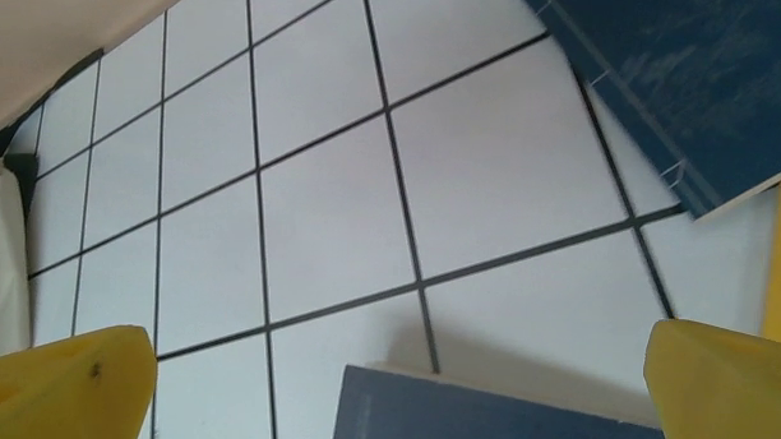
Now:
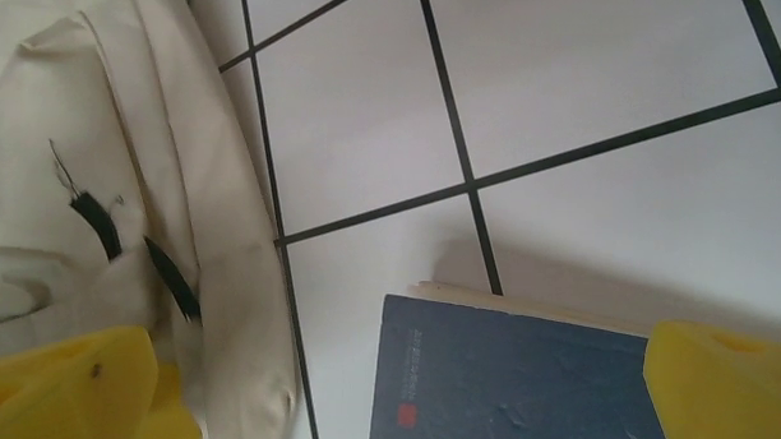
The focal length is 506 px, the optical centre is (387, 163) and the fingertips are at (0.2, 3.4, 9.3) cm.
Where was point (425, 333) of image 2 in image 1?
[376, 399]
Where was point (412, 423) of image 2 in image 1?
out of view
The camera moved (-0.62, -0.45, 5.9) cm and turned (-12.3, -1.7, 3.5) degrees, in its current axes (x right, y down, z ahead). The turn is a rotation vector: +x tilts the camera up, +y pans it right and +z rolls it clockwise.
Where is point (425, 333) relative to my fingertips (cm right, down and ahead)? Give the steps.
Match in image 1: (376, 399)
Lens distortion: small
With the camera's turn undone = (376, 399) rotated by (12.3, 1.7, -3.5) degrees = (402, 277)
Parallax in y = 277 − 333 = -56 px
Pixels from centre = 277 − 163 = 114 px
Depth = (focal length × move down − pixels from centre × move ahead) ÷ parallax = (506 × (-0.45) − 114 × 5.9) ÷ (-56) = (-227.7 − 672.6) ÷ (-56) = -900.3 ÷ (-56) = 16.1 cm
Right of the camera = (x − centre x) × depth ÷ focal length = (425 − 387) × 16.1 ÷ 506 = 1.2 cm
Down from the camera = (y − centre y) × depth ÷ focal length = (333 − 163) × 16.1 ÷ 506 = 5.4 cm
From the fingertips = (right, down, depth) − fingertips = (1.2, 5.4, 16.1) − (0.2, 3.4, 9.3) = (1.0, 2.0, 6.8) cm
Between the fingers? no
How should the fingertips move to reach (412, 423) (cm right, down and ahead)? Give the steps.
Match in image 1: out of view, so can't triangulate
Depth by eye ≈ 15.9 cm
Right of the camera = (x − centre x) × depth ÷ focal length = (412 − 387) × 15.9 ÷ 506 = 0.8 cm
Down from the camera = (y − centre y) × depth ÷ focal length = (423 − 163) × 15.9 ÷ 506 = 8.2 cm
From the fingertips = (right, down, depth) − fingertips = (0.8, 8.2, 15.9) − (0.2, 3.4, 9.3) = (0.6, 4.8, 6.6) cm
Between the fingers? no
